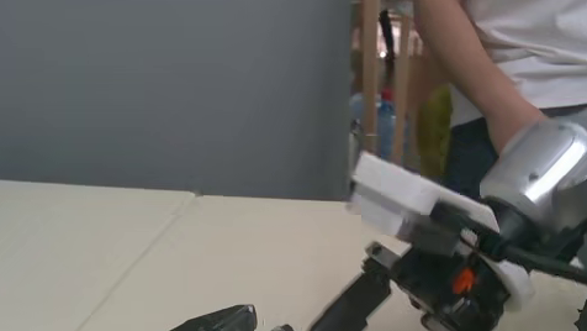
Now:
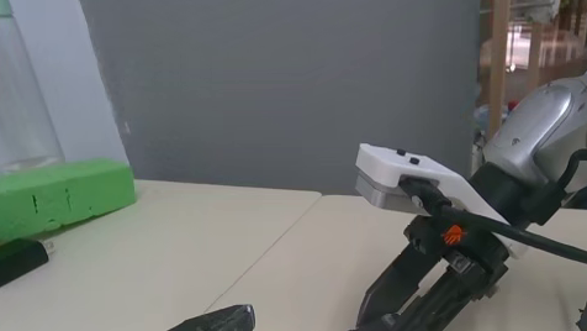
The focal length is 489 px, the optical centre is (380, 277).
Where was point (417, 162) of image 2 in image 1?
moved
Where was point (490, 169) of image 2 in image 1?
moved
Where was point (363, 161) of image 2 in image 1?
moved
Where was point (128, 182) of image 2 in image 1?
out of view
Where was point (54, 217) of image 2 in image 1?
out of view
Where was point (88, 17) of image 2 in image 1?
out of view
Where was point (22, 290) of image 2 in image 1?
out of view
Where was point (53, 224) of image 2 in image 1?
out of view
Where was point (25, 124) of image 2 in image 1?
out of view
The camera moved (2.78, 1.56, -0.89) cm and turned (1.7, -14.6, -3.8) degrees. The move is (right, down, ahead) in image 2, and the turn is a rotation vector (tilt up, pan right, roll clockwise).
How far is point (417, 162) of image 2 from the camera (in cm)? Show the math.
Same point in image 1: it moved, so can't triangulate
Estimated depth ≈ 25.3 cm
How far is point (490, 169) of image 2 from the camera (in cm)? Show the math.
Same point in image 1: it moved, so can't triangulate
Estimated depth ≈ 28.5 cm
